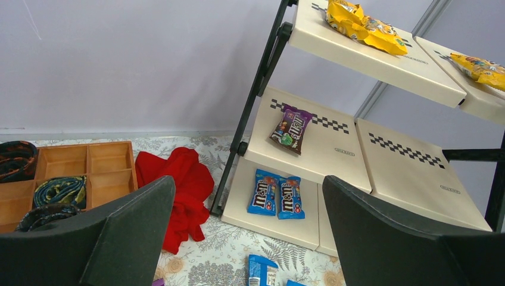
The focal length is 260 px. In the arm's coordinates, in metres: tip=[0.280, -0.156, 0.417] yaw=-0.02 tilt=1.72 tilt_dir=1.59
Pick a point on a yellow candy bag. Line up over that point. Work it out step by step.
Yellow candy bag: pixel (485, 71)
Where the gripper would land: below the picture
Gap right in the picture ≈ 0.333 m
Gap up in the picture ≈ 0.245 m
Picture right, in the arm's axes = (cos(yaw), sin(yaw)) = (cos(-0.02), sin(-0.02)) = (1.000, -0.020)
Picture up, in the arm's axes = (-sin(yaw), cos(yaw)) = (0.020, 1.000)
Move = gap right · picture right + gap up · picture up = 0.333 · (1.000, -0.020) + 0.245 · (0.020, 1.000) = (0.338, 0.238) m
Target = tip + move = (0.280, -0.156) + (0.338, 0.238) = (0.618, 0.082) m
Length of the move = √(0.338² + 0.238²) = 0.413 m
Already lined up (within 0.02 m)? 0.413 ≥ 0.02, so no
